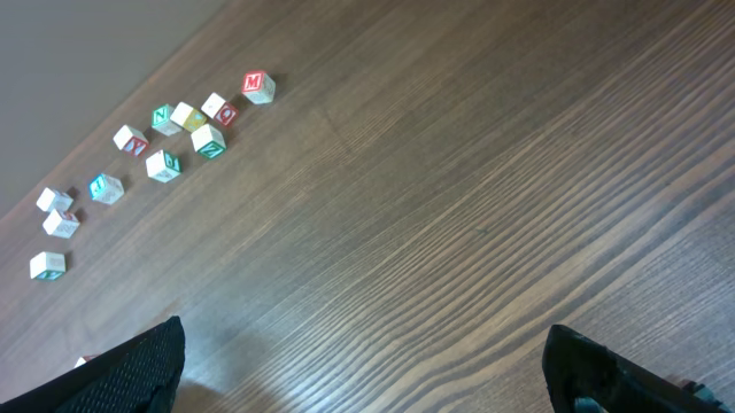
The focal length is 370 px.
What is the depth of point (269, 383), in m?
0.395
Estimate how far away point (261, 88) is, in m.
0.485
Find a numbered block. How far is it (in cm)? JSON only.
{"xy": [258, 85], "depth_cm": 48.4}
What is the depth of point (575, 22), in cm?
39.9
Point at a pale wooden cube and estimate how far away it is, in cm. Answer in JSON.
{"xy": [54, 200], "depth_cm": 56.3}
